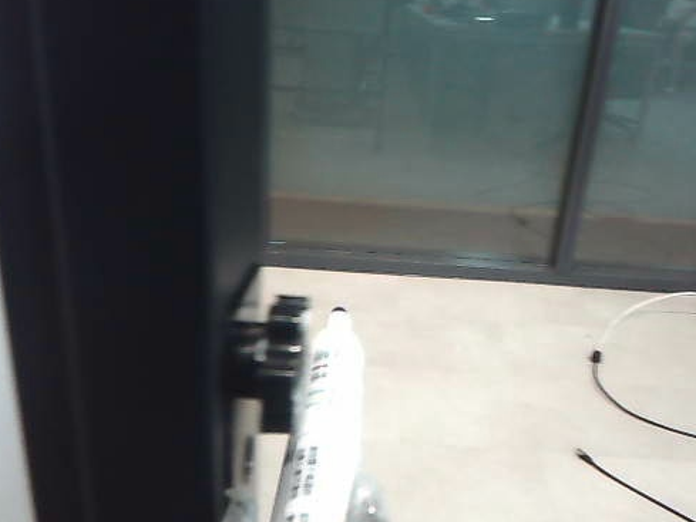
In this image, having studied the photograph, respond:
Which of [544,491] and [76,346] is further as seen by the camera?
[544,491]

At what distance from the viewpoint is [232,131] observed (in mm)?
87

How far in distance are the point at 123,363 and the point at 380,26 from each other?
1.990 m

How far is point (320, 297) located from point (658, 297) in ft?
3.851

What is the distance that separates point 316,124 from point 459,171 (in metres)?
0.489

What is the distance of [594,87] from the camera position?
1977mm

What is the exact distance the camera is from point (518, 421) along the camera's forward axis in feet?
5.039

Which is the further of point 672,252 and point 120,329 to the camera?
point 672,252

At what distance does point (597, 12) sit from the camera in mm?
1910

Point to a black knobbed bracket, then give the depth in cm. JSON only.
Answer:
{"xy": [272, 340], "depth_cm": 10.0}

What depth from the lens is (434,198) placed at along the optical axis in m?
2.157

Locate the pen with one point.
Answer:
(323, 407)

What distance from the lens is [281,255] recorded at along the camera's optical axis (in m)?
2.226

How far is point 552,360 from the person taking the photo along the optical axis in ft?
5.915

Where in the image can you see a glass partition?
(468, 93)

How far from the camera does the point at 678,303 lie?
2206 mm

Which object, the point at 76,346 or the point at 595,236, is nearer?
the point at 76,346

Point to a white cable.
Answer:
[685, 295]

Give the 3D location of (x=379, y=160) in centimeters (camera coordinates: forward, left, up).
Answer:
(210.8, -10.2, 33.0)

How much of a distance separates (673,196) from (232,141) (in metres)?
2.334

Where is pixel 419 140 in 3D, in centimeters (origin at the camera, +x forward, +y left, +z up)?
(207.9, -22.9, 39.0)
